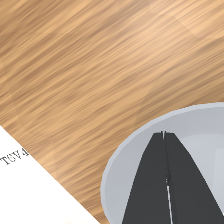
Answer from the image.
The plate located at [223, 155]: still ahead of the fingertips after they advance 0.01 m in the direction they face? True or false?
True.
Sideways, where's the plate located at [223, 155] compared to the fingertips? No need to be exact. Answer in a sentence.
Laterally, the plate located at [223, 155] lies away from the gripper tips by 5 cm right.
